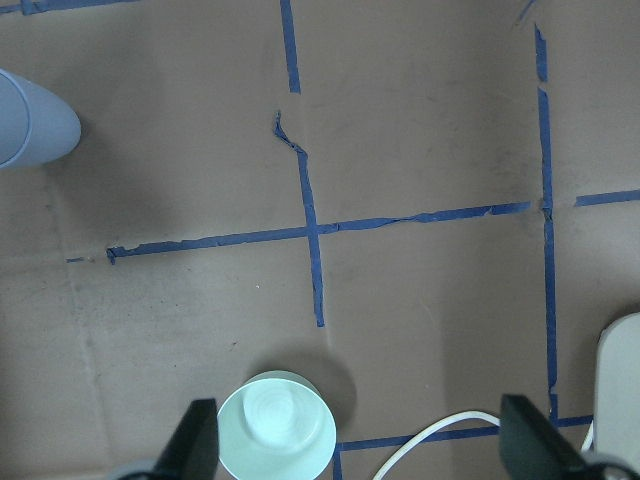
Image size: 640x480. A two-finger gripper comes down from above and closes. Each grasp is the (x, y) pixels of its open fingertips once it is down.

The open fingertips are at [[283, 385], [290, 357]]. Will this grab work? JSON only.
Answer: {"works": true}

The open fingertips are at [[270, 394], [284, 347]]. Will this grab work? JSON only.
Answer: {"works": true}

